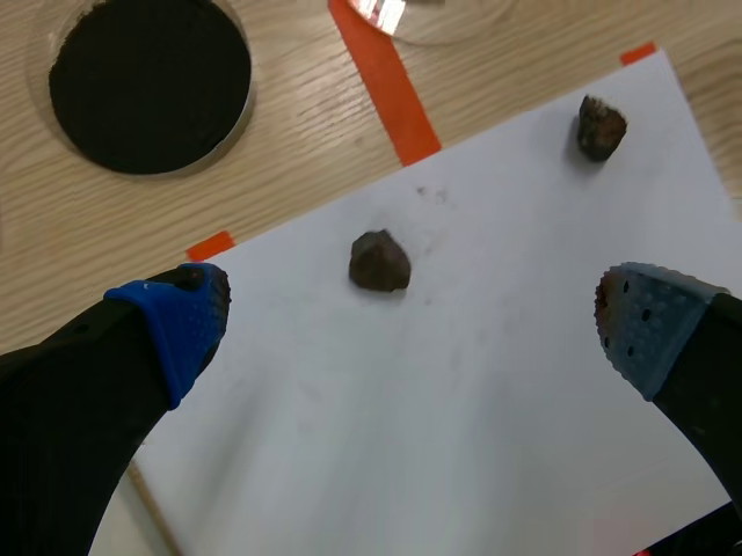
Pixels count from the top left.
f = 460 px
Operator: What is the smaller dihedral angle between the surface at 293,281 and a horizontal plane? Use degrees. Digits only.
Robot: 0
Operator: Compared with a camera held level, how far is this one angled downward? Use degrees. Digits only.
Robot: 85
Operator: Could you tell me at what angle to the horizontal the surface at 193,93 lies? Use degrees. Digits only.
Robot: 2
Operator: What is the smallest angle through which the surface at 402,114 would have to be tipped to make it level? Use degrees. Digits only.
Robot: 0
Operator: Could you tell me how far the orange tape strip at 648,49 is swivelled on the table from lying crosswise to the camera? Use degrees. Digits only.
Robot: 26
